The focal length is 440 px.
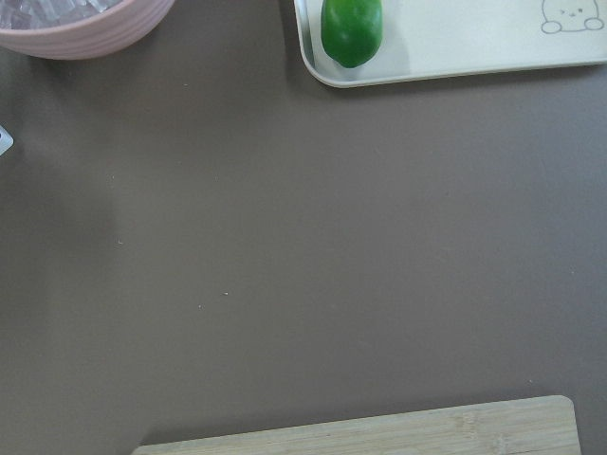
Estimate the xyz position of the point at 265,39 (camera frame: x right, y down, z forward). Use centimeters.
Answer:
(-3.3, -16.2, 37.4)

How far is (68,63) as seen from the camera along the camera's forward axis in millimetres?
359

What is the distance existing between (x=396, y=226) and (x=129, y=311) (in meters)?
0.219

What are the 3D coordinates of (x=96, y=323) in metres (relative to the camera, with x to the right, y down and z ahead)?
(-0.156, 0.071, 0.332)

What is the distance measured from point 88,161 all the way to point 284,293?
0.186 metres

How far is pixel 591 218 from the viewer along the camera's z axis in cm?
37.2

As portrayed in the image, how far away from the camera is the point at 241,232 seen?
35.0 centimetres

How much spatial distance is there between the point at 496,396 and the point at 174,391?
24.9 cm

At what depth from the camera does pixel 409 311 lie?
350 millimetres

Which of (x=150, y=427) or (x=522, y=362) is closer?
(x=150, y=427)

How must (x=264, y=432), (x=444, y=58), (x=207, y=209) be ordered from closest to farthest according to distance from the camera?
(x=264, y=432) < (x=207, y=209) < (x=444, y=58)

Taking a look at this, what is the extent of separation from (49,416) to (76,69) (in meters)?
0.270

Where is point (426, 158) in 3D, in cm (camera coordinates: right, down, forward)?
(10.2, -6.0, 36.9)

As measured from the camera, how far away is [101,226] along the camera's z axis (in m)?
0.343

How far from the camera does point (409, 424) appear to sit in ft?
1.059

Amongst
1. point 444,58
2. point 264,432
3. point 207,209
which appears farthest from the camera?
point 444,58

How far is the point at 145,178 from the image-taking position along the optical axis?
1.149 feet

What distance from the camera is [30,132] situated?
34.9 cm

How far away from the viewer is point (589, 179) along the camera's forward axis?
37.7 centimetres

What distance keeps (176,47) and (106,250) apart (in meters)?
0.176

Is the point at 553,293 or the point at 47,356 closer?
the point at 47,356

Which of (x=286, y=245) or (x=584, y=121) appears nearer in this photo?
(x=286, y=245)

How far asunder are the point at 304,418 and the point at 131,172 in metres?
0.234
